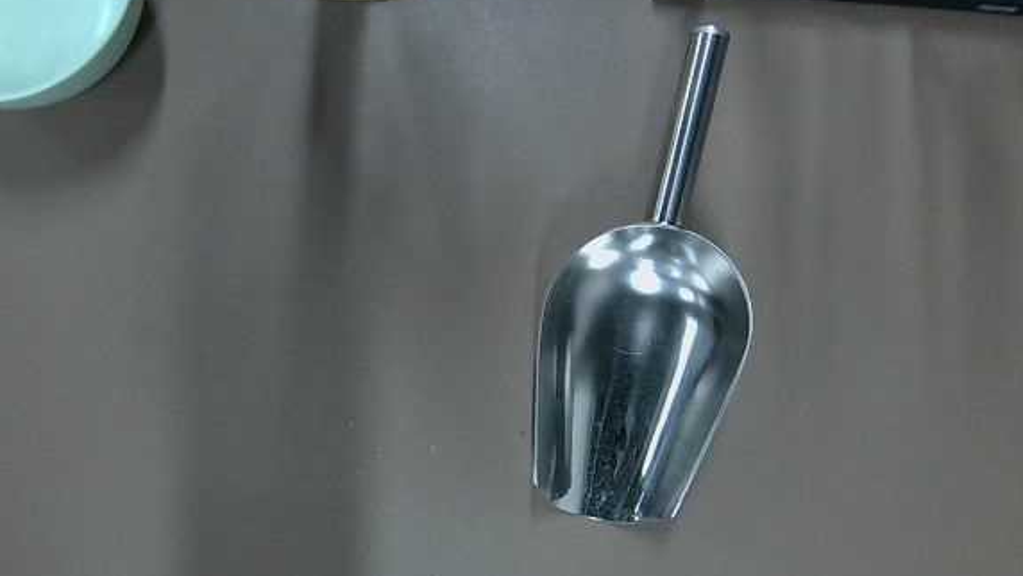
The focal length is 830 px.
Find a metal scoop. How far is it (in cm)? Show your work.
Location: (644, 326)
Endpoints: (585, 246), (750, 312)
Size in pixels = √((750 - 585)² + (312 - 246)²) = 178 px
Real size ≈ 8.2 cm
Distance from the camera = focal length × real size / size in pixels = 830 × 8.2 / 178 = 38.2 cm
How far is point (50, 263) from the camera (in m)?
0.426
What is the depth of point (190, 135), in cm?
43.2
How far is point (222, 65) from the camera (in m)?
0.435
